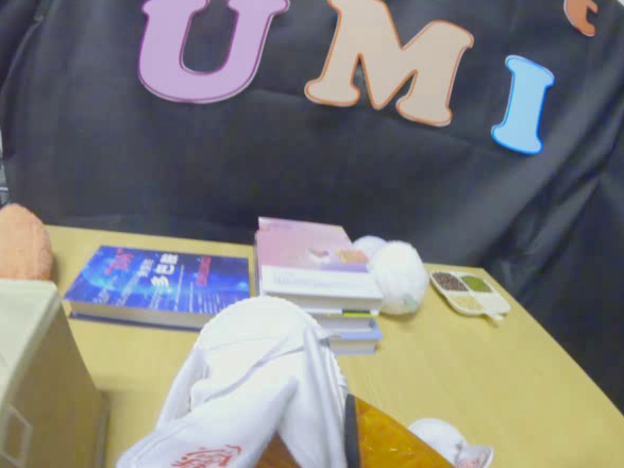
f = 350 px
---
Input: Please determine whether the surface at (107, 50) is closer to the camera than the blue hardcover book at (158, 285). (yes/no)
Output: No.
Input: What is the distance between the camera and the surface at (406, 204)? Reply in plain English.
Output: Around 808 millimeters.
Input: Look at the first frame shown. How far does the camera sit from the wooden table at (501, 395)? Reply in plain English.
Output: Around 376 millimeters.
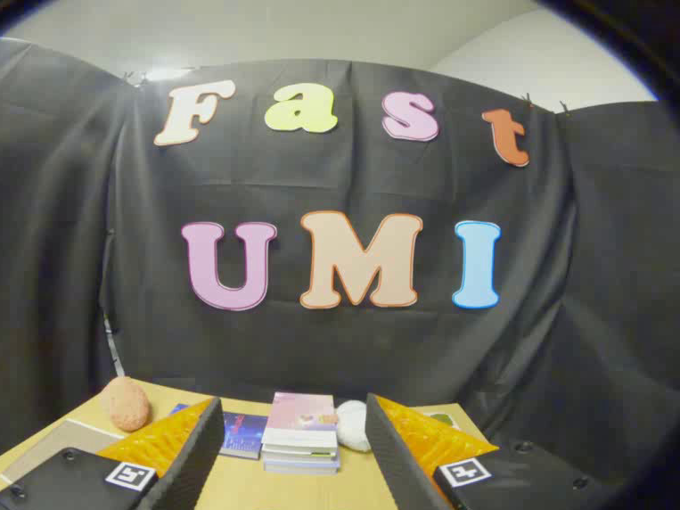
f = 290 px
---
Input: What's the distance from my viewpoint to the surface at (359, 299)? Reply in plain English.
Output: Somewhere near 847 millimeters.
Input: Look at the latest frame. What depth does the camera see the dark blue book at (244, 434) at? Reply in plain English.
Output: Looks like 515 millimeters.
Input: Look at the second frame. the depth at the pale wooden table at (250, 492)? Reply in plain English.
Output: Looks like 355 millimeters.
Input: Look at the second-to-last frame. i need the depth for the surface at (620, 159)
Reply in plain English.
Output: The depth is 740 millimeters.
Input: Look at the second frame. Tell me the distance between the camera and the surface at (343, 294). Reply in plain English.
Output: 847 millimeters from the camera.
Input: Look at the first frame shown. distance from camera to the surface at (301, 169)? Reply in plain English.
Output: 743 millimeters from the camera.
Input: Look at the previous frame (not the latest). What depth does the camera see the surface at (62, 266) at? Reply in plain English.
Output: 500 millimeters from the camera.
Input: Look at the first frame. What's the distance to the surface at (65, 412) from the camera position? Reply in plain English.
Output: About 180 millimeters.
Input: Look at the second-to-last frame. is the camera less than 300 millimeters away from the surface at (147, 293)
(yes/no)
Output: No.
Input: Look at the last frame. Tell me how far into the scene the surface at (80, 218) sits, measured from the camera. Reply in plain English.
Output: I'd estimate 709 millimeters.
